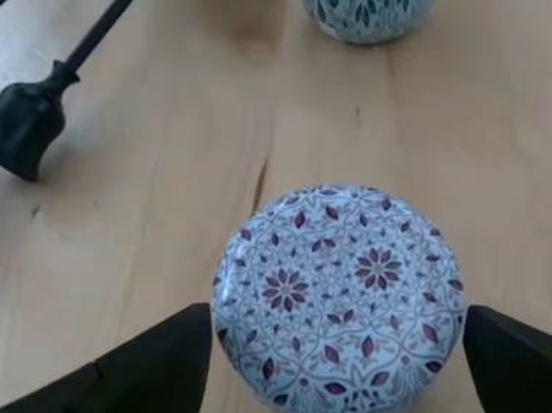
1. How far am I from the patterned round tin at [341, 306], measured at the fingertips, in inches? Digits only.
0.5
